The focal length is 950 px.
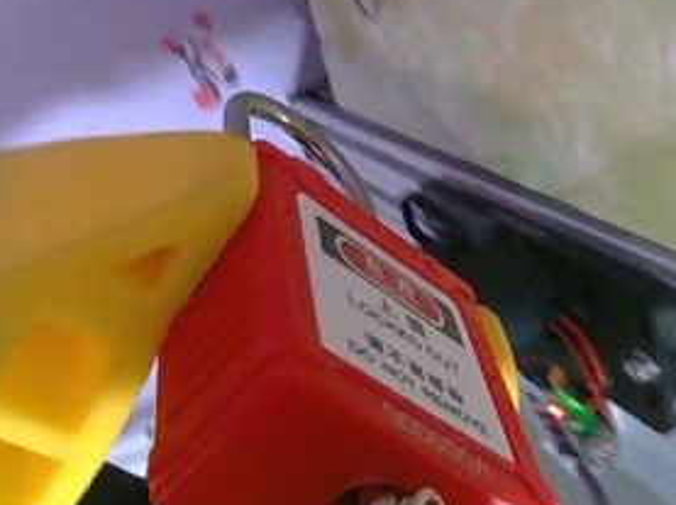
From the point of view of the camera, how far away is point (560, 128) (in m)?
0.387

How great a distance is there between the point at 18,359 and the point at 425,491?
4.4 cm

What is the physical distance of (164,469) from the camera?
0.283ft

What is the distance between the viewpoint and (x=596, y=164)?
0.373m

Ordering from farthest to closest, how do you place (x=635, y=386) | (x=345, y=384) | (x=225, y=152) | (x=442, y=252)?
1. (x=442, y=252)
2. (x=635, y=386)
3. (x=225, y=152)
4. (x=345, y=384)

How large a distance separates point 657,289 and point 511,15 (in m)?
0.126

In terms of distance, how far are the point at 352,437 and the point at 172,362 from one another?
0.92 inches

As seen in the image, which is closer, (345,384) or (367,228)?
(345,384)

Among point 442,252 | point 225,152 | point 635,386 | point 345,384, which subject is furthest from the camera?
point 442,252

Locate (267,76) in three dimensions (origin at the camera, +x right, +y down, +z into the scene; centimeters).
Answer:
(-5.2, -13.2, 71.2)

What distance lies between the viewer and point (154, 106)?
2.258 feet

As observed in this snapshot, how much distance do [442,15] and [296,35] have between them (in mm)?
285

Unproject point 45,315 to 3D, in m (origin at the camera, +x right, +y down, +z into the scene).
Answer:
(-0.029, 0.006, 0.097)

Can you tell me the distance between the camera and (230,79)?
2.306 ft

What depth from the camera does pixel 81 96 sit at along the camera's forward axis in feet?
2.189

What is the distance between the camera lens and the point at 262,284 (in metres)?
0.092

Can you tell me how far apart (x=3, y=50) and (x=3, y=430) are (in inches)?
23.31

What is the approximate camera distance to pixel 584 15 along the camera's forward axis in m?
0.340

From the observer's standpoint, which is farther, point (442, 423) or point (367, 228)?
point (367, 228)

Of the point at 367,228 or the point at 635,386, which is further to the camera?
the point at 635,386

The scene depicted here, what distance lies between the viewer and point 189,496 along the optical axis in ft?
0.280

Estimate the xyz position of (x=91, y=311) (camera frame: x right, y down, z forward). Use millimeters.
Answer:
(-25, 6, 99)

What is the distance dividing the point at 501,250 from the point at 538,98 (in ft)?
0.254
